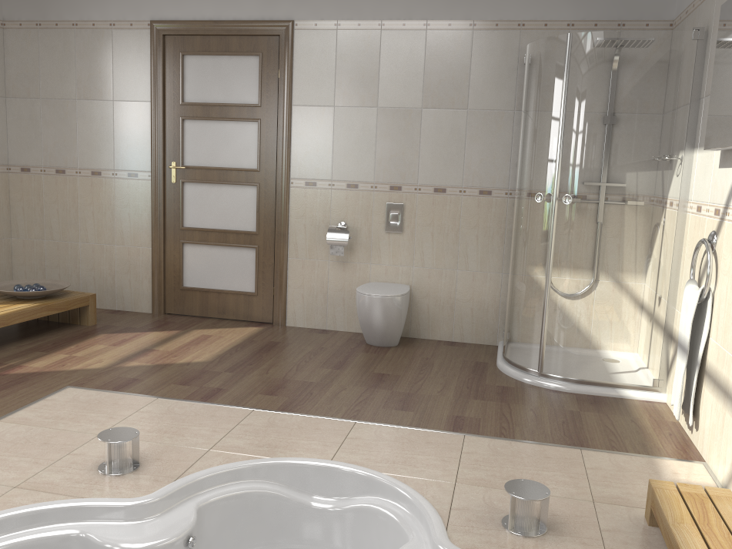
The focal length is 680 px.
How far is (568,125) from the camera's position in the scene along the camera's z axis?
3.61m

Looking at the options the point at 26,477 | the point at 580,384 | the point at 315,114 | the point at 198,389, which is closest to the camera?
the point at 26,477

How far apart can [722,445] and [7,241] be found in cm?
505

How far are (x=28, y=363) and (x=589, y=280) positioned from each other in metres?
3.13

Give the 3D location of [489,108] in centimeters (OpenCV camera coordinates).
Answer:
(81, -109, 447)

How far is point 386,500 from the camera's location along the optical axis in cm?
252

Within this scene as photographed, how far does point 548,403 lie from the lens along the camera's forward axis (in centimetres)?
352

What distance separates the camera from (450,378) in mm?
3887

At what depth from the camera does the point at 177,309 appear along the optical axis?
5.17 metres

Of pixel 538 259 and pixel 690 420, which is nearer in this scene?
pixel 690 420

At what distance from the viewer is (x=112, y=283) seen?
5.24 meters

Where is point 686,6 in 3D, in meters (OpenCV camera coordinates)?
(1.81, -1.51, 3.87)

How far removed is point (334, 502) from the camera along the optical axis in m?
2.63

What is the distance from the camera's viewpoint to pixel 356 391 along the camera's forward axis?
3.58m

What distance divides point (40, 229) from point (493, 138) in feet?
11.5

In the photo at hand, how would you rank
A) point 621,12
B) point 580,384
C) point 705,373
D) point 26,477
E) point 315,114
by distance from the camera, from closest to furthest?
point 26,477 → point 705,373 → point 580,384 → point 621,12 → point 315,114

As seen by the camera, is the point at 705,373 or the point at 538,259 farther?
the point at 538,259

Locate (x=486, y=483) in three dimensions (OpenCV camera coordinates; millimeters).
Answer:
(458, 791, 2583)

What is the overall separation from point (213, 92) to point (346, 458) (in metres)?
3.13

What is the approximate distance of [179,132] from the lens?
4.97m

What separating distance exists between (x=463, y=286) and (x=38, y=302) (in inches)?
110

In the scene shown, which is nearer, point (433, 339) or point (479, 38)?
point (479, 38)

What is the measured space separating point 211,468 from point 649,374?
93.4 inches
